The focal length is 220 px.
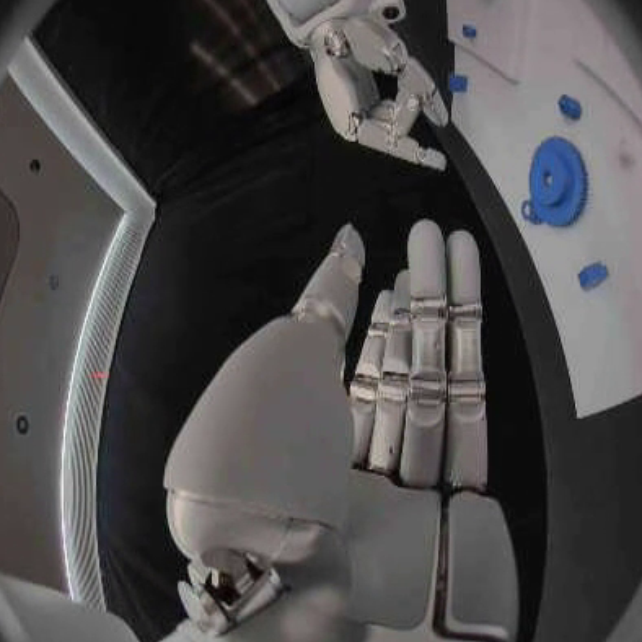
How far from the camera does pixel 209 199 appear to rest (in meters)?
1.18

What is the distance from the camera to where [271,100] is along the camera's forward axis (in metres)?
1.06

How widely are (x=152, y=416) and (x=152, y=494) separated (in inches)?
10.28

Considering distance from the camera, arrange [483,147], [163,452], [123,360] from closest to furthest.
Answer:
[483,147]
[163,452]
[123,360]

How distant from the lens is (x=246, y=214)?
101.0 centimetres

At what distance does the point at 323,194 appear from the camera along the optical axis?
0.91 meters

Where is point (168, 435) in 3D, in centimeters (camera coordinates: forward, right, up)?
(69.7, -58.9, -34.5)

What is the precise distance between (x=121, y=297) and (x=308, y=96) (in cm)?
146.8

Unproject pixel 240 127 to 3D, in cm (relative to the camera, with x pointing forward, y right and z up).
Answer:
(117.1, -50.2, 97.8)

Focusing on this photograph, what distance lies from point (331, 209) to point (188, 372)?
2.505 ft

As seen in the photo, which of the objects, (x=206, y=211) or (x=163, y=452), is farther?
(x=206, y=211)

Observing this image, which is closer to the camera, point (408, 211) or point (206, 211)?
point (408, 211)

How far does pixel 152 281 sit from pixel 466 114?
1431mm

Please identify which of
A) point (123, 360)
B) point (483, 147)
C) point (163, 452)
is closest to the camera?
point (483, 147)

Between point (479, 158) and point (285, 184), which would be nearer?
point (479, 158)

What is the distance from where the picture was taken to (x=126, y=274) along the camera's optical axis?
3.563ft

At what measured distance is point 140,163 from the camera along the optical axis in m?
1.12

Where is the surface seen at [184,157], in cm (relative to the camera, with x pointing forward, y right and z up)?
(120.8, -91.0, 89.9)

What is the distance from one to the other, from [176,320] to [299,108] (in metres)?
1.18

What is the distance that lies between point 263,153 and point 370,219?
0.83m

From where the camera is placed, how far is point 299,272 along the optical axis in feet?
2.60

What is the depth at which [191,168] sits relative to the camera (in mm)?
1283

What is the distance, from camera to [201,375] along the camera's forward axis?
2.465 feet
